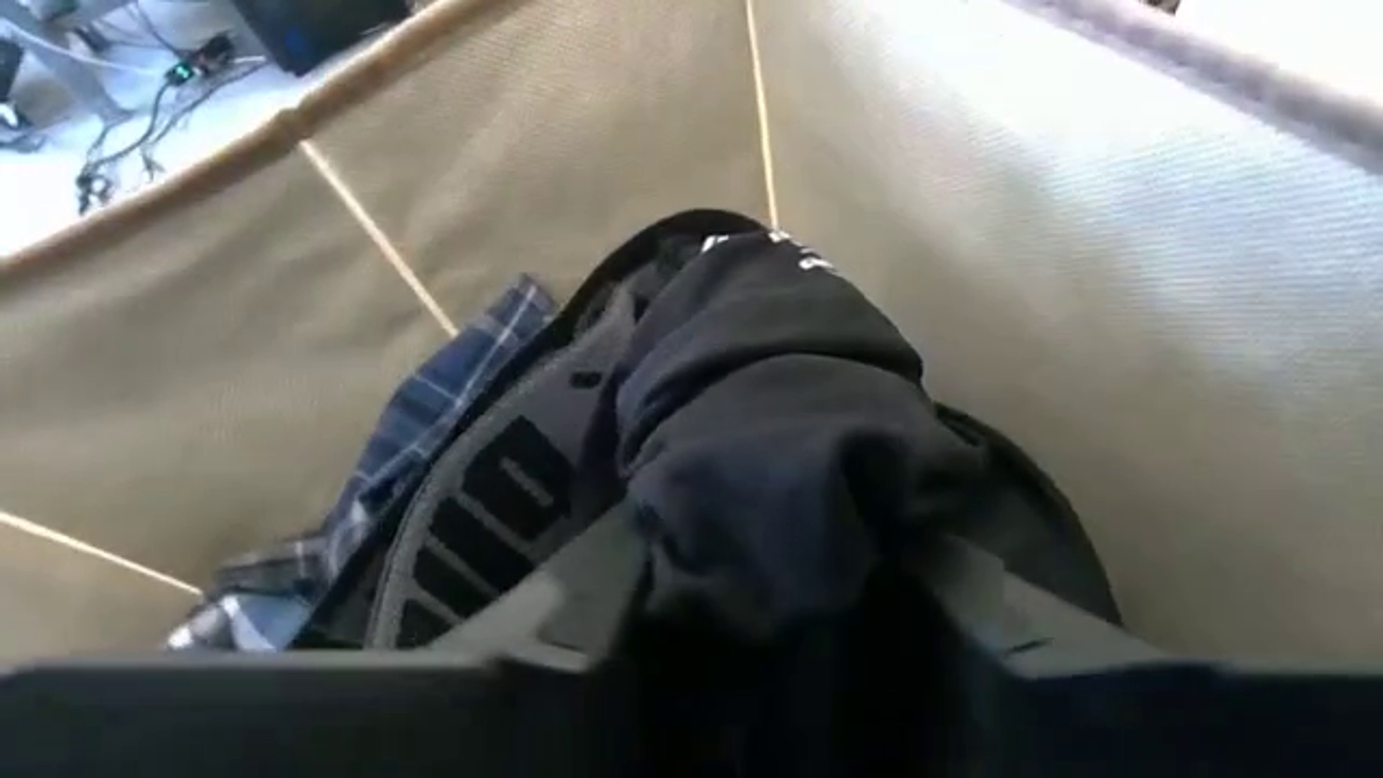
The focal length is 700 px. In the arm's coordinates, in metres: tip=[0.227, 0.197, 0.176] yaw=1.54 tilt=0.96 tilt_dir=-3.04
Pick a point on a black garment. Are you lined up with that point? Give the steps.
Black garment: at (770, 463)
Spot straight below the gripper: (761, 518)
Gap right in the picture ≈ 0.005 m
Gap up in the picture ≈ -0.010 m (measured in the arm's xy plane; from this camera angle, the point appears above the landing spot)
Picture right, in the arm's axes = (cos(yaw), sin(yaw)) = (cos(1.54), sin(1.54)) = (0.031, 1.000)
Picture up, in the arm's axes = (-sin(yaw), cos(yaw)) = (-1.000, 0.031)
Move = gap right · picture right + gap up · picture up = 0.005 · (0.031, 1.000) + (-0.010) · (-1.000, 0.031) = (0.010, 0.005) m
Target = tip + move = (0.227, 0.197) + (0.010, 0.005) = (0.237, 0.202) m
Length of the move = √(0.010² + 0.005²) = 0.011 m
Lined up (within 0.02 m)? 0.011 < 0.02, so yes
